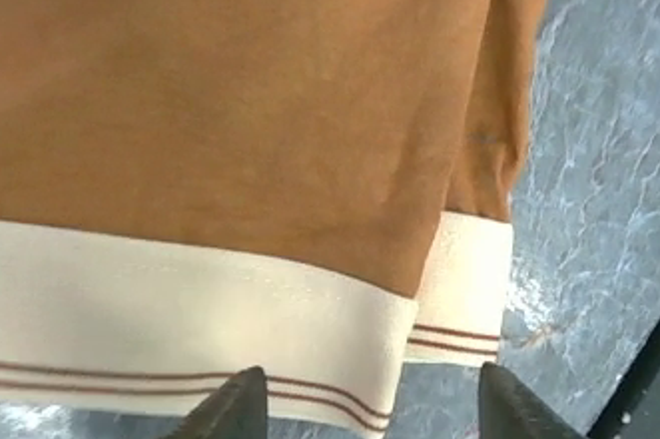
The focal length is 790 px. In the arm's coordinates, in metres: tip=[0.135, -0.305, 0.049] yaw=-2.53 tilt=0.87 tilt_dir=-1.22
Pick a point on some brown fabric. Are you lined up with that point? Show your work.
Brown fabric: at (238, 28)
Spot straight below the gripper: (328, 362)
Offset right in the picture: about -0.021 m
Offset up in the picture: about 0.072 m
Picture right, in the arm's axes = (cos(yaw), sin(yaw)) = (cos(-2.53), sin(-2.53)) = (-0.819, -0.574)
Picture up, in the arm's axes = (-sin(yaw), cos(yaw)) = (0.574, -0.819)
Move = offset right * picture right + offset up * picture up = -0.021 * (-0.819, -0.574) + 0.072 * (0.574, -0.819) = (0.059, -0.047) m
Goal = tip + move = (0.135, -0.305) + (0.059, -0.047) = (0.194, -0.352) m
Length of the move = sqrt(0.059^2 + (-0.047)^2) = 0.075 m
Lined up (within 0.02 m)? 0.075 >= 0.02, so no
